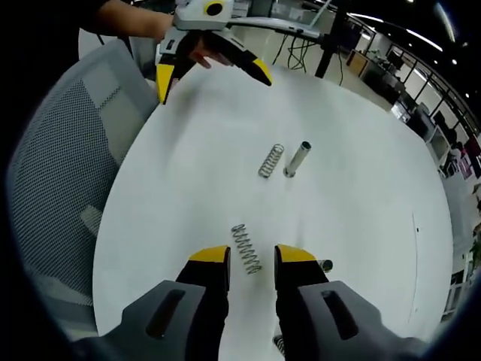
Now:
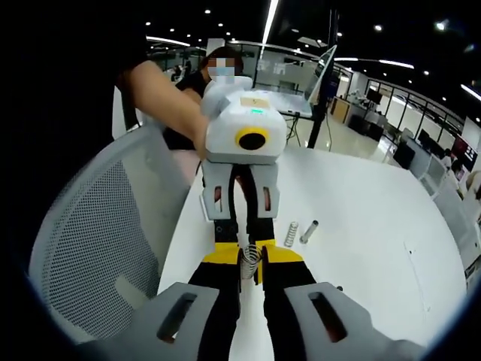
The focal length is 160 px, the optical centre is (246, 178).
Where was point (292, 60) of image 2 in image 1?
[311, 7]
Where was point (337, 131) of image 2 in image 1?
[350, 80]
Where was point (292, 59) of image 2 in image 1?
[311, 6]
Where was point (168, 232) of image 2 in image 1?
[126, 151]
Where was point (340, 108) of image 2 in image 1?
[358, 62]
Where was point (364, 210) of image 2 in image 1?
[373, 154]
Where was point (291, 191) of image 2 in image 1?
[283, 108]
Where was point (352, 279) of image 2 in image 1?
[349, 241]
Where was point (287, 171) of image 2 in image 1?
[283, 89]
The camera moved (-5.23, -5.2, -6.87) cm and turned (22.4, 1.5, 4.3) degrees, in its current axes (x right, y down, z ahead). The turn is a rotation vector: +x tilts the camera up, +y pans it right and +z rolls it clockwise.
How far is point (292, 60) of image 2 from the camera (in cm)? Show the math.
In image 1: (311, 7)
Lens distortion: too large to triangulate
Depth by eye ≈ 404.7 cm
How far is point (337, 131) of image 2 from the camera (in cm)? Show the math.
In image 1: (350, 80)
Lens distortion: too large to triangulate
Depth by eye ≈ 346.2 cm
